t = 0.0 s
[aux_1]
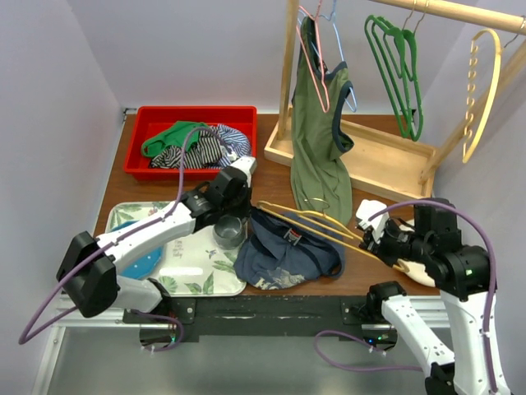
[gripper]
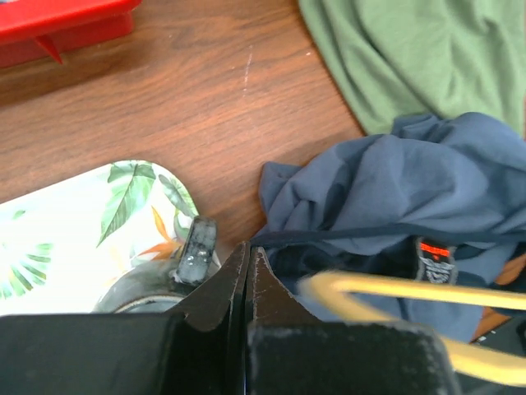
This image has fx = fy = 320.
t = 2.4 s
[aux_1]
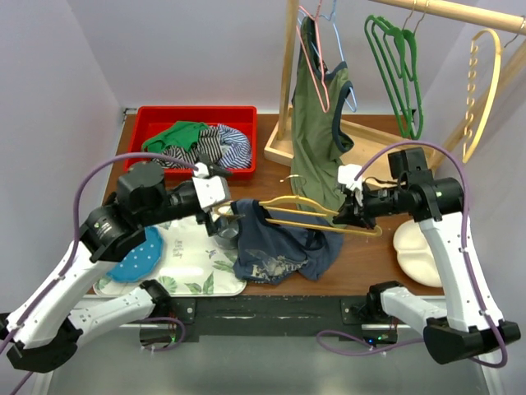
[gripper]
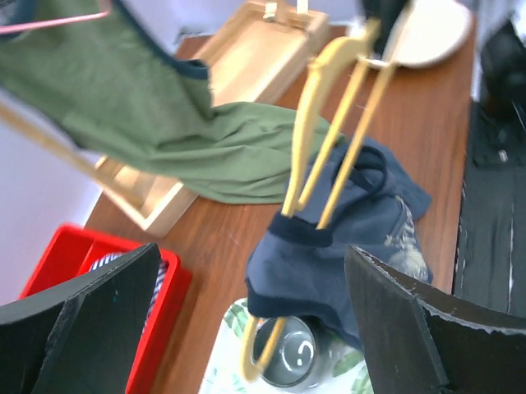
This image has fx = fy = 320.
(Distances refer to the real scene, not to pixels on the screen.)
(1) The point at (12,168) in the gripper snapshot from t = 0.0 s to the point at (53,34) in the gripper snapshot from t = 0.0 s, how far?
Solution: 102 mm
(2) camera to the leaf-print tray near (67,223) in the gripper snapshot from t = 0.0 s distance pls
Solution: 240 mm
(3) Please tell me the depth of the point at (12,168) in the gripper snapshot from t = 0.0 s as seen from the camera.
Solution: 235 mm
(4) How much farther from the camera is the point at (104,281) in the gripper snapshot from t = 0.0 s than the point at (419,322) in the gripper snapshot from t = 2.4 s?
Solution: 170 mm
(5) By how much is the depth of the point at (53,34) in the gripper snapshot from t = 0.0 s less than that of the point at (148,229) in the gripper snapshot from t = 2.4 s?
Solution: 362 mm
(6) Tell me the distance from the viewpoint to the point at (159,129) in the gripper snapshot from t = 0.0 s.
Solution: 259 mm
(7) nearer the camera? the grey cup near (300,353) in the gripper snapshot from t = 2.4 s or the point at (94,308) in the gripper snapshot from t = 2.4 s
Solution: The point at (94,308) in the gripper snapshot from t = 2.4 s
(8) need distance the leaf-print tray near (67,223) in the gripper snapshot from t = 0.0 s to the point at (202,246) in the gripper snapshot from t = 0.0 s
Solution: 124 mm
